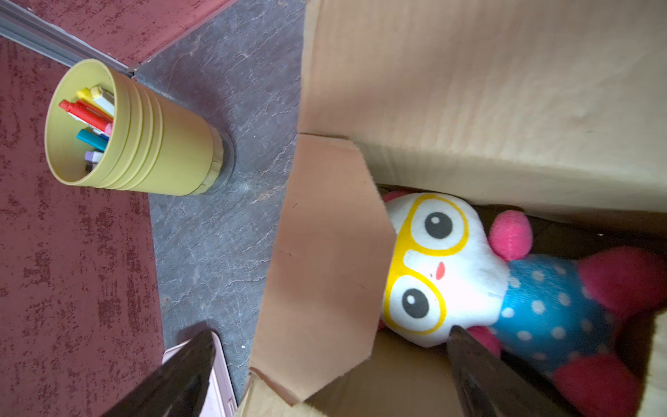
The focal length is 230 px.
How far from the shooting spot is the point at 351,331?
4.23 inches

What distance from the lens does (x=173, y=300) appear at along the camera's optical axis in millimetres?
378

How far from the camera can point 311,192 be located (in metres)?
0.13

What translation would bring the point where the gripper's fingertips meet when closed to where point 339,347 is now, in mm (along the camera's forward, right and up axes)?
(15, 5, -10)

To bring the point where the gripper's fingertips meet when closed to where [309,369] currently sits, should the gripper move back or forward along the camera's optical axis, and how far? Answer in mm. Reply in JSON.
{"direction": "forward", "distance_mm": 21}

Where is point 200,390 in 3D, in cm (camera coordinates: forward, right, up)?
(8.5, -4.8, -6.2)

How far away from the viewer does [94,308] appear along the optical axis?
363 millimetres

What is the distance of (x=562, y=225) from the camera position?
0.689 feet

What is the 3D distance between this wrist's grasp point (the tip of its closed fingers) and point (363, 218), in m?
0.05

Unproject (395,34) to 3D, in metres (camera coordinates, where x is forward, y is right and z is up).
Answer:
(0.107, 0.029, 0.073)

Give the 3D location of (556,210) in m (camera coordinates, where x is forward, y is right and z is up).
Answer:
(0.164, 0.158, -0.002)

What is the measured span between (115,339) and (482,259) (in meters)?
0.53

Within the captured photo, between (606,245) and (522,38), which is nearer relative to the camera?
(522,38)

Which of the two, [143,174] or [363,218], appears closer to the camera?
[363,218]

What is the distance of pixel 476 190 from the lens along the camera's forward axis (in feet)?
0.54

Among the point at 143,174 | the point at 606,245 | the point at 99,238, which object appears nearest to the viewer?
the point at 606,245

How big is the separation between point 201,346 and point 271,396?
2.48 inches

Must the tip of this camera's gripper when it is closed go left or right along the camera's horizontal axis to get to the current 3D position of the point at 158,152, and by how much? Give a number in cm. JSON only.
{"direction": "left", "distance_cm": 17.9}

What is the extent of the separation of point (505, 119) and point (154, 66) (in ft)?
1.84

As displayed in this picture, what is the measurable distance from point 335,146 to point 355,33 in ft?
0.17

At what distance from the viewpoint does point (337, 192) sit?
0.12m

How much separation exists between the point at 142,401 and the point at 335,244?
0.267ft

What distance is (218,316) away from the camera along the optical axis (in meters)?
0.35

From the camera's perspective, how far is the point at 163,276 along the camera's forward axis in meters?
0.39

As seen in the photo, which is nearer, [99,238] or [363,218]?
[363,218]

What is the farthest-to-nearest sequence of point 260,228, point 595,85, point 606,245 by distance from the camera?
point 260,228 > point 606,245 > point 595,85
